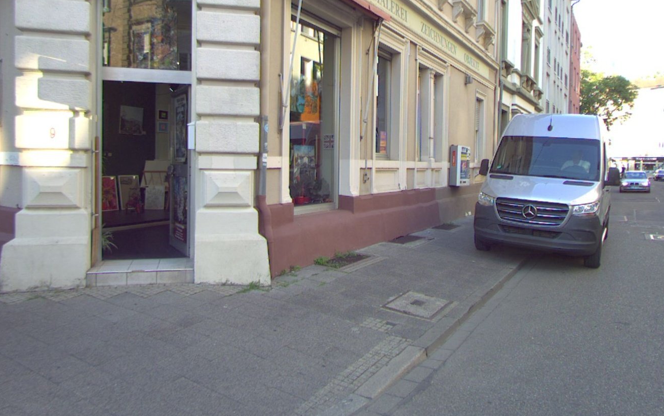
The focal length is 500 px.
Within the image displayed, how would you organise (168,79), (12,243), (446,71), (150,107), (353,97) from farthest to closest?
(446,71)
(150,107)
(353,97)
(168,79)
(12,243)

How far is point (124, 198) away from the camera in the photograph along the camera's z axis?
1099 cm

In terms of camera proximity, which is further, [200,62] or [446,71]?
[446,71]

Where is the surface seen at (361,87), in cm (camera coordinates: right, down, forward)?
(50, -199, 850)

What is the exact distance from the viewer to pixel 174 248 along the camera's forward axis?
6647mm

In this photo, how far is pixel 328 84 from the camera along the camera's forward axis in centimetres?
862

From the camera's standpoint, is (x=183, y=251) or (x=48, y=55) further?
(x=183, y=251)

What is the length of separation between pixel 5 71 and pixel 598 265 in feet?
29.0

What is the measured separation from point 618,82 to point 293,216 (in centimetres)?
6168

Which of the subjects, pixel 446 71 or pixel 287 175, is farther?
pixel 446 71

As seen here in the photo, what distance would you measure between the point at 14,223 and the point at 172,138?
7.28ft

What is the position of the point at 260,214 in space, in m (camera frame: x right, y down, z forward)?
(-0.89, 0.08, 6.22)

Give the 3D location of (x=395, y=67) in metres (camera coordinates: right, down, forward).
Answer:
(1.31, -2.76, 10.19)

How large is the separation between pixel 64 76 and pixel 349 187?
464cm

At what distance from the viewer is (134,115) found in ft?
36.5

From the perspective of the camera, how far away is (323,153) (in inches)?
346

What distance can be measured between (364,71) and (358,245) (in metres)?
2.86

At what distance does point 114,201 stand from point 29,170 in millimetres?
5649

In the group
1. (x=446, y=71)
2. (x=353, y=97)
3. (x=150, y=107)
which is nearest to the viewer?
(x=353, y=97)

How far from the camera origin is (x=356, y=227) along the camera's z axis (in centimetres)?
830

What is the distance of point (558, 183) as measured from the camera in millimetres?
8224

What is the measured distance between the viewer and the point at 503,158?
10283 mm

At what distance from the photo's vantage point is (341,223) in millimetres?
7882
